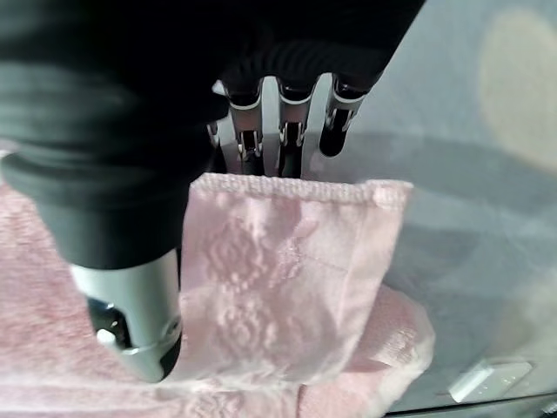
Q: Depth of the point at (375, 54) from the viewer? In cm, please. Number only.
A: 8.5
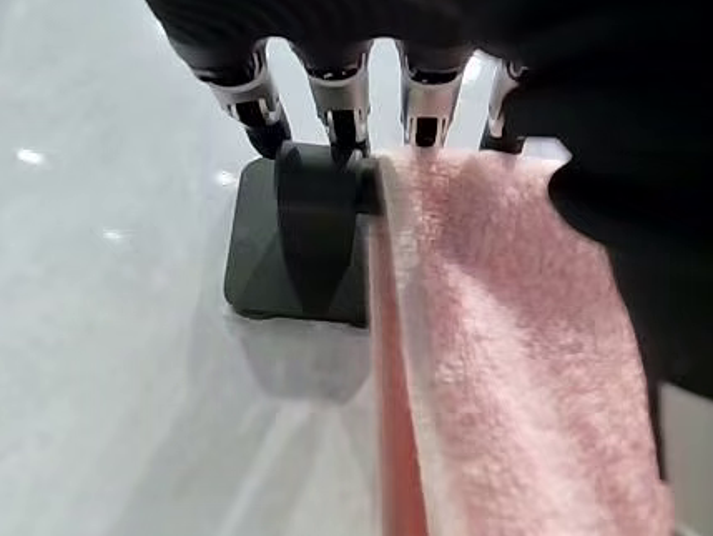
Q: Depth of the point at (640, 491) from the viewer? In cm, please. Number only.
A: 15.8
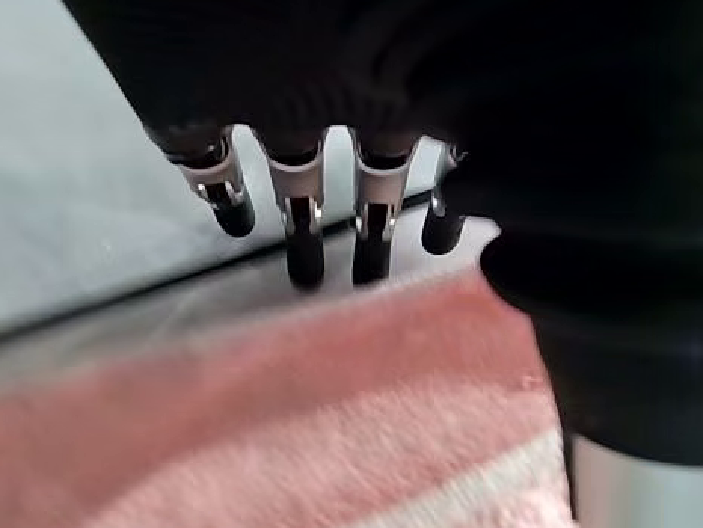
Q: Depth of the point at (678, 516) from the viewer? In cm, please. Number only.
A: 6.2
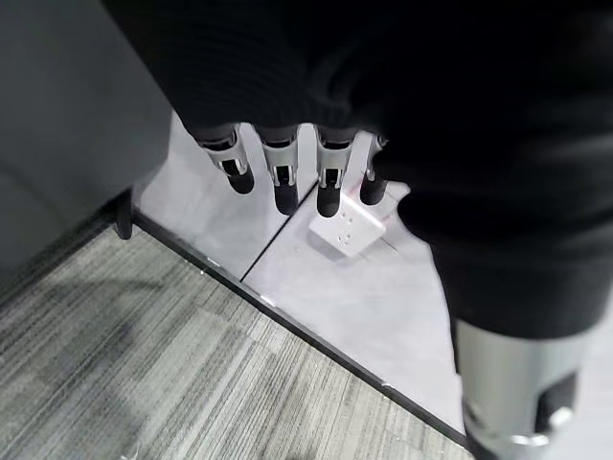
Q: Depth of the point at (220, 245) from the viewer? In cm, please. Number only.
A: 67.0
